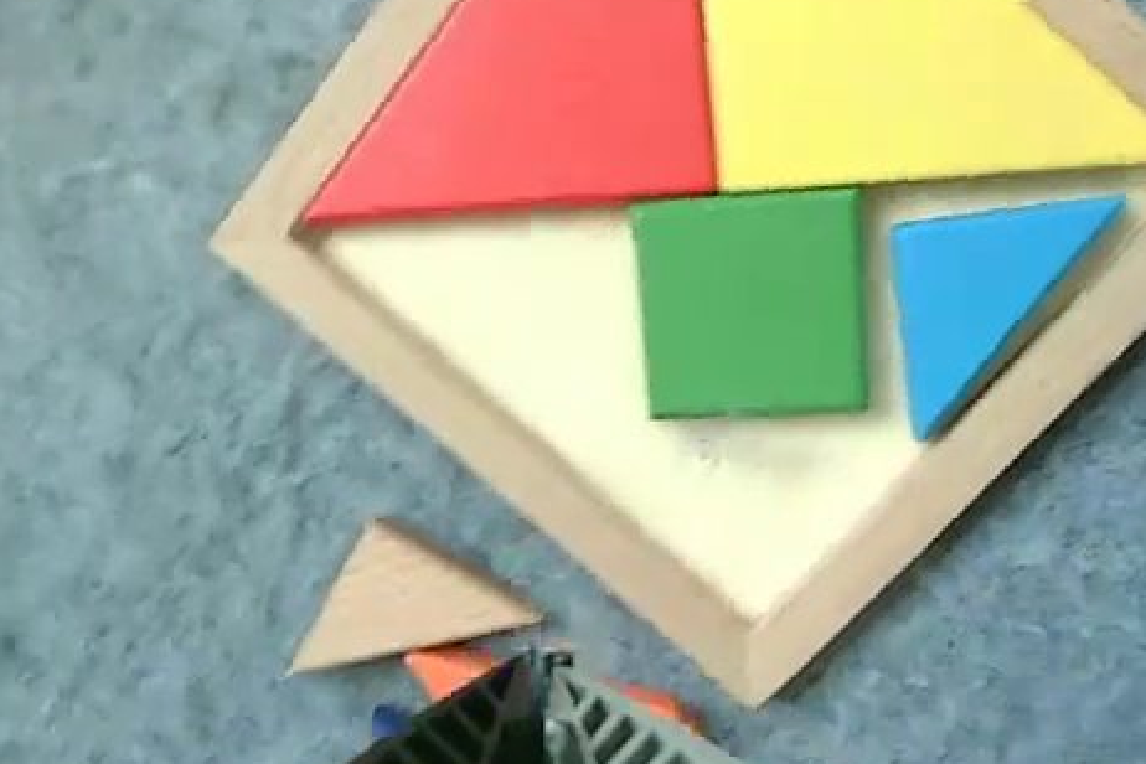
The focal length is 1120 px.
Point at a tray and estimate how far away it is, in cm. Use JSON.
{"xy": [512, 333], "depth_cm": 18.9}
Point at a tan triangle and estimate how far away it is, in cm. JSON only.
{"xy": [400, 606], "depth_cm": 19.6}
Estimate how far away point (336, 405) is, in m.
0.200
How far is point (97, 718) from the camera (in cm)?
22.1
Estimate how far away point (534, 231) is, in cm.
18.5
